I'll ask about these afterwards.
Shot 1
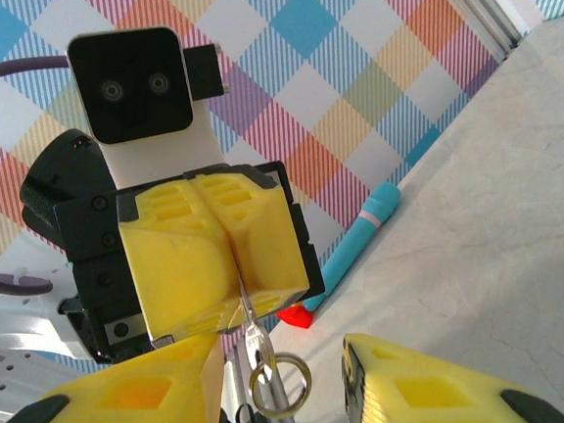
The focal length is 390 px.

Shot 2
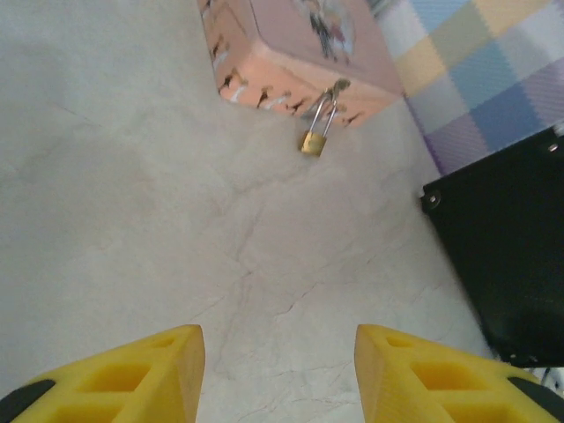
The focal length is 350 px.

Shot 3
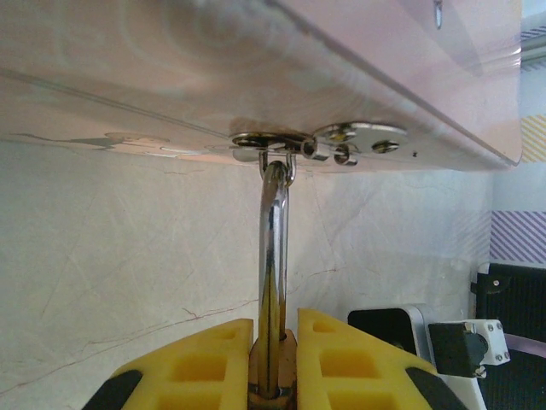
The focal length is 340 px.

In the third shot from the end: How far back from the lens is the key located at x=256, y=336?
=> ~9.9 centimetres.
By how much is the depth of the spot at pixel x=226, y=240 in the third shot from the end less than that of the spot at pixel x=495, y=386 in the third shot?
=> 31.6 centimetres.
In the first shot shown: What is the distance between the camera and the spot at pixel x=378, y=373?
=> ~7.1 centimetres.
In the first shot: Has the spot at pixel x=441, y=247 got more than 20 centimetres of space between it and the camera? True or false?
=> True.
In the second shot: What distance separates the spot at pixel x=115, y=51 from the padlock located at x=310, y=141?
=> ~22.5 centimetres.
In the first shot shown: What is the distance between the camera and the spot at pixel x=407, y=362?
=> ~7.5 centimetres.
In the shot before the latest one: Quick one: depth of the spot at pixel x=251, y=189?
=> ~35.8 centimetres.
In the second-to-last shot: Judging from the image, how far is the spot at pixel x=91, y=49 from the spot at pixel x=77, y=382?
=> ~32.9 centimetres.
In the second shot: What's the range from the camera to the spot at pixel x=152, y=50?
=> ~34.8 centimetres.
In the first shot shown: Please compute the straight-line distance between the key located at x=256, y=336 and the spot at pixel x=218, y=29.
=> ~63.3 centimetres.
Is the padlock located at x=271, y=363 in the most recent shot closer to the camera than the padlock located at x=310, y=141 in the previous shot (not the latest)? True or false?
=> True.
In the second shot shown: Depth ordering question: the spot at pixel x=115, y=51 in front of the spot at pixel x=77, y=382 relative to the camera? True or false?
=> False.
